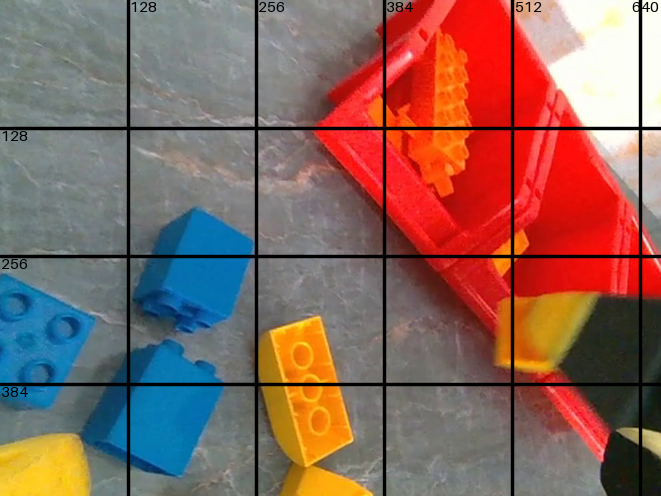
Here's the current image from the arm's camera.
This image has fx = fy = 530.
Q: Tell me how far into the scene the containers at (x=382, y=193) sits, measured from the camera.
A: Approximately 305 millimeters.
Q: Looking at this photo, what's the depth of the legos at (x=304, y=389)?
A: The depth is 255 millimeters.
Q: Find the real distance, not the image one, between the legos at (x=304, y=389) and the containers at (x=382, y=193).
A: About 120 millimeters, straight-line.
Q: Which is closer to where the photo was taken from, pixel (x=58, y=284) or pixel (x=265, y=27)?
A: Pixel (x=58, y=284) is closer.
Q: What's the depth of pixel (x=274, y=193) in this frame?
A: Roughly 291 millimeters.
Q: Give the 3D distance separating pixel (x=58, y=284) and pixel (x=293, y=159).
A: Straight line: 147 millimeters.
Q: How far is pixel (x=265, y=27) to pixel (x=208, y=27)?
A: Close to 42 millimeters.
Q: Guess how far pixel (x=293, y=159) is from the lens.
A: I'd estimate 307 millimeters.
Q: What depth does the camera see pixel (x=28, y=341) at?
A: Depth: 161 millimeters.
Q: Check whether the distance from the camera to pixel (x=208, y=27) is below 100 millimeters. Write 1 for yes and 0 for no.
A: 0
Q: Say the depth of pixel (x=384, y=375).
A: It's roughly 313 millimeters from the lens.
